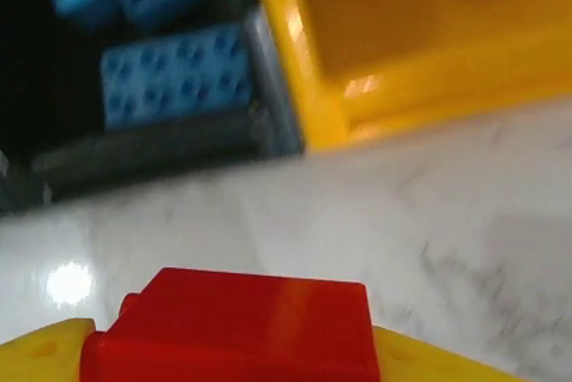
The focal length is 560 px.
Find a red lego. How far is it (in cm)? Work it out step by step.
Position in the image: (222, 374)
Opposite edges: (81, 372), (379, 372)
Apparent size = 379 - 81 = 298 px
Physical size ≈ 3.9 cm
Distance = focal length × physical size / apparent size = 560 × 3.9 / 298 = 7.3 cm
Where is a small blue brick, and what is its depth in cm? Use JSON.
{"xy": [174, 77], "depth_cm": 23.0}
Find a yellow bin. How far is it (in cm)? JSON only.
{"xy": [387, 48], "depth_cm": 23.0}
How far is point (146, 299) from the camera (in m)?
0.09
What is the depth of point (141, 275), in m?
0.24
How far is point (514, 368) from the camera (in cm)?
20.2
